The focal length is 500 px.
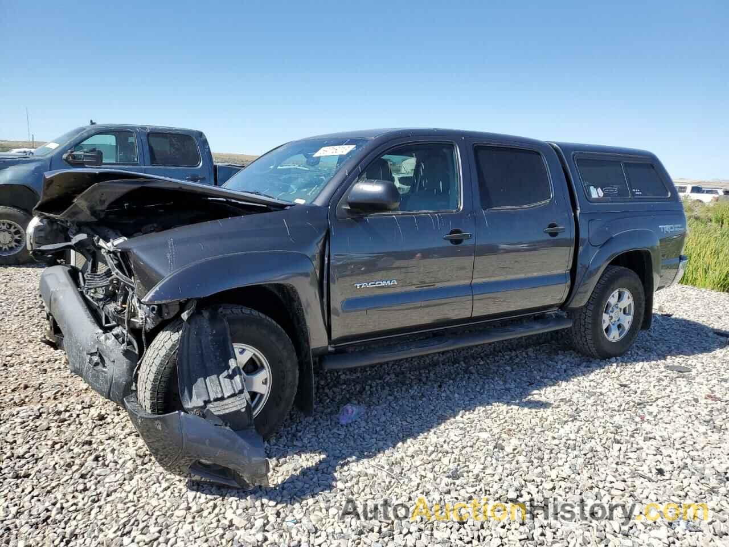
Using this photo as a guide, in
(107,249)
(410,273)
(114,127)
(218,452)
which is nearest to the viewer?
(218,452)

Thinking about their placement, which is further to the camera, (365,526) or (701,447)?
(701,447)

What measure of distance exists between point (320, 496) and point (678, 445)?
2.34 meters

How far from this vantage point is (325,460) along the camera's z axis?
2971 mm

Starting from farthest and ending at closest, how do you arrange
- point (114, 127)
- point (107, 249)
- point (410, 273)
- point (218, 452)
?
point (114, 127) → point (410, 273) → point (107, 249) → point (218, 452)

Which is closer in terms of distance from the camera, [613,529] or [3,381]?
[613,529]

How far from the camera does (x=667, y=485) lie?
9.30ft

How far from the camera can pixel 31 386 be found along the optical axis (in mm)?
3678

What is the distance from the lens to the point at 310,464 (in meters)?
2.92

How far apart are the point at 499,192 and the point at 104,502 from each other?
3283mm

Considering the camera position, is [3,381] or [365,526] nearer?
[365,526]

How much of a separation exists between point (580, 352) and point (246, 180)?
3.46m

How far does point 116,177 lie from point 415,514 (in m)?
2.41

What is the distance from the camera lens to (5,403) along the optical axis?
3395 millimetres

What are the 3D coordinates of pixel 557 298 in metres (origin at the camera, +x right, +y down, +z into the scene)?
(1.67, 0.21, 4.35)

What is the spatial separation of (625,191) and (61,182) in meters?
4.70

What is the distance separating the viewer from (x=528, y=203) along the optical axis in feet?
13.4

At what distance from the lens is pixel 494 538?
7.86ft

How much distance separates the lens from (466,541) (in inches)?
93.5

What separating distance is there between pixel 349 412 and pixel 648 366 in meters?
3.00

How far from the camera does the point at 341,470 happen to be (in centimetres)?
287

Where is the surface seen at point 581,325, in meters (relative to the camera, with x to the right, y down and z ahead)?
(2.01, 0.48, 4.65)

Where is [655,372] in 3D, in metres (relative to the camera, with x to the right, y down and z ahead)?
(2.63, 0.90, 4.54)
